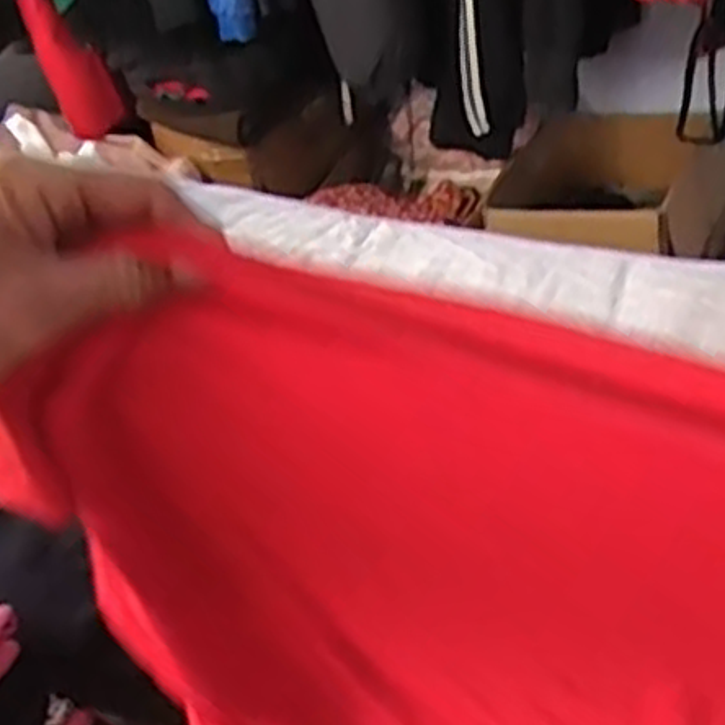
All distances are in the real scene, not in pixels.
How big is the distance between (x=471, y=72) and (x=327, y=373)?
1.156 meters

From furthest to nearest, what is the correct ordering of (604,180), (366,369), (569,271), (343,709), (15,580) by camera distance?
(604,180), (569,271), (15,580), (343,709), (366,369)

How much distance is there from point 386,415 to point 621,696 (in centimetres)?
18.3

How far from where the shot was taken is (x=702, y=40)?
1.421 metres

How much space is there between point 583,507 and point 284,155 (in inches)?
54.95

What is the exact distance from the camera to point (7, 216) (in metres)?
0.319

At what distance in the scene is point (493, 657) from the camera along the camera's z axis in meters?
0.422

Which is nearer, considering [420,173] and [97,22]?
[97,22]

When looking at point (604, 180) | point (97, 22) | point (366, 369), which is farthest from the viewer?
point (604, 180)

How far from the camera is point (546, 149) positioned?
1.734m

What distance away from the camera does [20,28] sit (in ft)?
5.294

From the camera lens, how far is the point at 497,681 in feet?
1.447

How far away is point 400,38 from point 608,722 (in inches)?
42.23

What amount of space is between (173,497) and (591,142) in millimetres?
1484

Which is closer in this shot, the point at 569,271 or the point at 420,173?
the point at 569,271

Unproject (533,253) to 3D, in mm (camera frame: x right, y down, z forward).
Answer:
(190, -121, 1153)

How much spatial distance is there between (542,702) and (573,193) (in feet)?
4.619

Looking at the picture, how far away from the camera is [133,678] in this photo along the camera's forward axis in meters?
0.706

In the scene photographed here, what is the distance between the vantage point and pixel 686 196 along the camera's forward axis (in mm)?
1506

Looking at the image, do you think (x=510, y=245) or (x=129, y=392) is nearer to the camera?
(x=129, y=392)

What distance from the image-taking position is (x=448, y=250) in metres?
1.155

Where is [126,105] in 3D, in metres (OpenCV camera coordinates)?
(-0.370, -0.406, 1.668)

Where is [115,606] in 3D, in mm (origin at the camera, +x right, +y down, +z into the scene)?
(-95, 94, 413)
